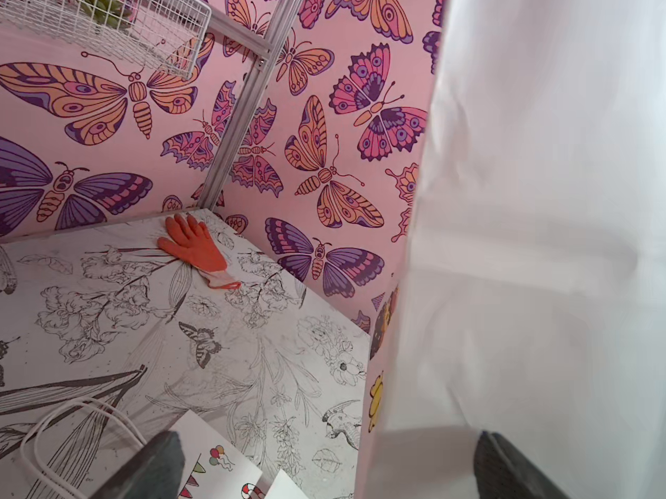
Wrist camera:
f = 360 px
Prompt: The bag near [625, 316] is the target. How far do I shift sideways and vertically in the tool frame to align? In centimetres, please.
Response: 7.1 centimeters to the right, 3.6 centimeters up

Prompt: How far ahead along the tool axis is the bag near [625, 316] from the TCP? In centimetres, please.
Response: 0.8 centimeters

